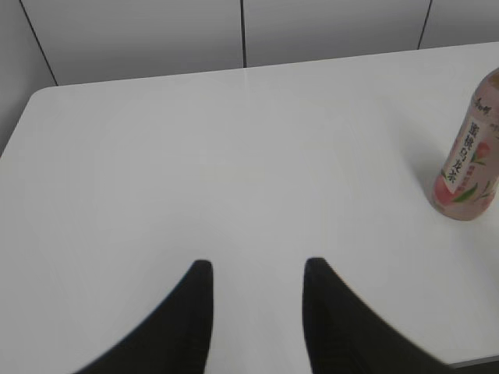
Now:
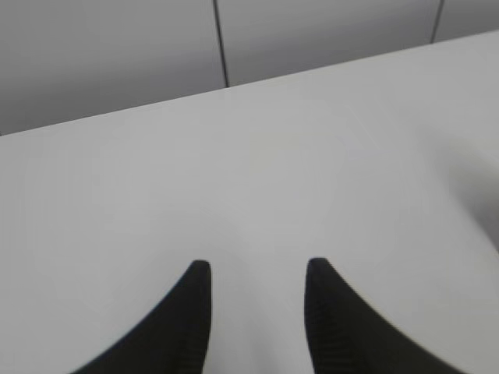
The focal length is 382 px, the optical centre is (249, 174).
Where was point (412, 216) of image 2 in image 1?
[376, 168]
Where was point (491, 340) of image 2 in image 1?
[409, 242]
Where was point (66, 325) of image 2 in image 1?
[129, 203]
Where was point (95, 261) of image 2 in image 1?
[149, 169]
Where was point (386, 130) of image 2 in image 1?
[372, 111]
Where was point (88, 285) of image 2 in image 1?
[144, 183]
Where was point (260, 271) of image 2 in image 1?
[263, 188]
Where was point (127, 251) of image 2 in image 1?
[171, 166]
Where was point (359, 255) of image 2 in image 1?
[333, 186]
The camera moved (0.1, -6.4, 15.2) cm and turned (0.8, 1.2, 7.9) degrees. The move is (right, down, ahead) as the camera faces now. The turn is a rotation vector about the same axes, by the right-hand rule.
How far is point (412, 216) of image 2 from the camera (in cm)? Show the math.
In image 1: (376, 168)
Lens distortion: small
Without the rotation = (376, 168) rotated by (-0.8, -1.2, -7.9) degrees = (366, 157)
Shift in y = 157 - 216 = -59 px
Pixels from centre = 157 - 174 = -17 px
Depth = (focal length * move down - pixels from centre * move ahead) / shift = (382 * (-6.4) - (-17) * 15.2) / (-59) = (-2444.8 - (-258.4)) / (-59) = -2186.4 / (-59) = 37.1 cm
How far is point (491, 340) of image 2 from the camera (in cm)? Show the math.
In image 1: (409, 242)
Lens distortion: small
Without the rotation = (409, 242) rotated by (-0.8, -1.2, -7.9) degrees = (408, 225)
Shift in y = 225 - 340 = -115 px
Pixels from centre = 225 - 174 = 51 px
Depth = (focal length * move down - pixels from centre * move ahead) / shift = (382 * (-6.4) - 51 * 15.2) / (-115) = (-2444.8 - 775.2) / (-115) = -3220 / (-115) = 28.0 cm
